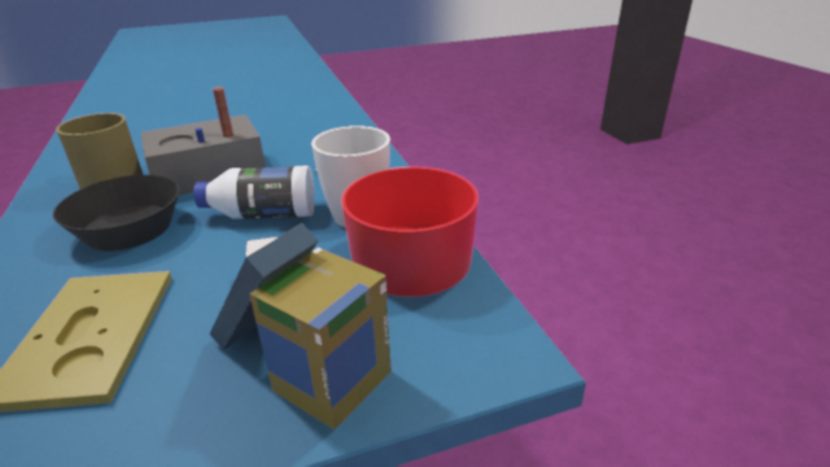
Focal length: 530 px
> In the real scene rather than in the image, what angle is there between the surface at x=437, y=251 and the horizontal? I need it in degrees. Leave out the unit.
87
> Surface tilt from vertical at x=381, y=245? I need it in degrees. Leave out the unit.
3
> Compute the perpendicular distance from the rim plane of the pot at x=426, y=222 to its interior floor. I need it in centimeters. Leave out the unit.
6.6
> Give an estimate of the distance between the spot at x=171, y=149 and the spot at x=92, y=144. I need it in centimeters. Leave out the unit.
8.4
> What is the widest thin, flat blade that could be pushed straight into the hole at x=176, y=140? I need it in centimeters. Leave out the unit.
4.2
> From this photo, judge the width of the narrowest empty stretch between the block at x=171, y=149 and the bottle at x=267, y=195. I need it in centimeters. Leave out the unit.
6.0
